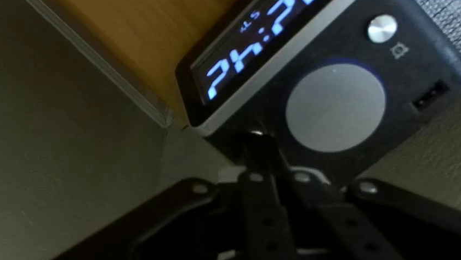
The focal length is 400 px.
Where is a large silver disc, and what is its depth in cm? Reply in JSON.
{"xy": [336, 107], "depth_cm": 16.2}
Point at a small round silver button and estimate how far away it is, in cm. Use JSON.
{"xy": [382, 28], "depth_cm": 15.0}
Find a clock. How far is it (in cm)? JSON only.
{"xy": [333, 46], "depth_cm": 15.5}
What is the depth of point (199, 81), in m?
0.197
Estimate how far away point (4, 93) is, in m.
0.516
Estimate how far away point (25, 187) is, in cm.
44.9
